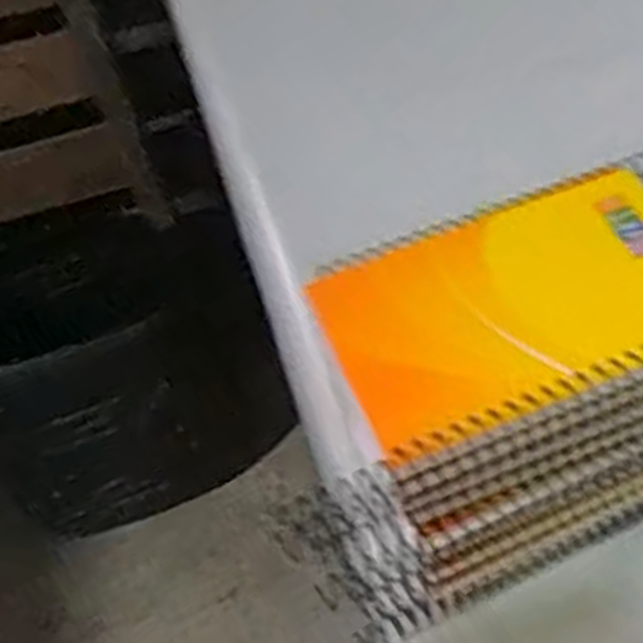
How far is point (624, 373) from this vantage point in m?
0.315

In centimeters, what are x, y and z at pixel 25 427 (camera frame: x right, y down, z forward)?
(-32.0, 11.7, 118.8)

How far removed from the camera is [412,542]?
346mm

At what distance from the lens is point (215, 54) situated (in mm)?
925

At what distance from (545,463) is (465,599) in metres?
0.092

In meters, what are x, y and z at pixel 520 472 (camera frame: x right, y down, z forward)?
(0.068, 0.051, 0.331)

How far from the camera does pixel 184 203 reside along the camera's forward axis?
1415 mm

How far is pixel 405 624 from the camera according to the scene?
0.398 metres

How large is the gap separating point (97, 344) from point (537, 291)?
86.4 cm

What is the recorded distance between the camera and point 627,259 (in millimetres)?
341

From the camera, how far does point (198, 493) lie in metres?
1.320

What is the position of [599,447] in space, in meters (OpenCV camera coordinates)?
(0.097, 0.044, 0.337)

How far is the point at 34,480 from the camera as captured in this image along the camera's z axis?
1.218m

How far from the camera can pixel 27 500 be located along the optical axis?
123.0 centimetres
